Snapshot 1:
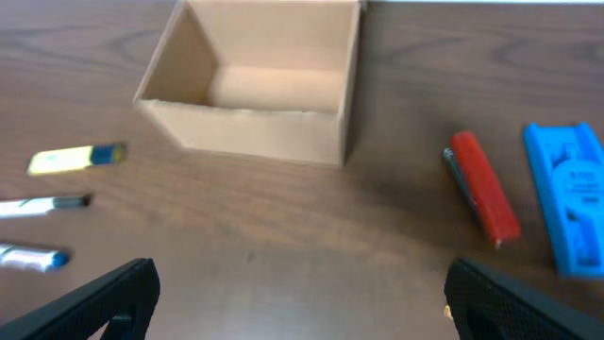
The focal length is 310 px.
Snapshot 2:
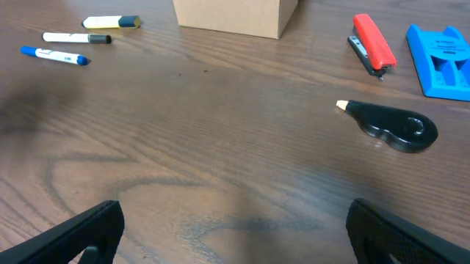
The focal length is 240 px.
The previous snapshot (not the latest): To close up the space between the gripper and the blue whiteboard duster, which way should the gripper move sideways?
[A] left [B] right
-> [B] right
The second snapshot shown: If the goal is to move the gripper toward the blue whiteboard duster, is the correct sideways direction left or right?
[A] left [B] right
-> [B] right
